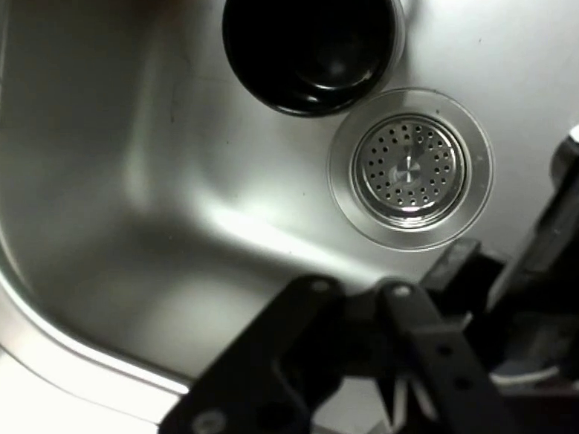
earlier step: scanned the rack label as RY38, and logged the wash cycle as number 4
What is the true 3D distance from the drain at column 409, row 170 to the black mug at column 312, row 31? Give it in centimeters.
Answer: 11.6 cm
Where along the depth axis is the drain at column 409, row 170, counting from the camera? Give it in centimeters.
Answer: 38.6 cm
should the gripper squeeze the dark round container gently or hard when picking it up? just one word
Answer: gently
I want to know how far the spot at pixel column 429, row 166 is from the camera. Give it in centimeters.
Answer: 38.2 cm
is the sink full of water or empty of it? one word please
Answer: empty
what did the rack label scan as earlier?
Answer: it scanned as RY38
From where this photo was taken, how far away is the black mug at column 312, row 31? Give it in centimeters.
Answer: 36.5 cm
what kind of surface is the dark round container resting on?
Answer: a shiny metal sink
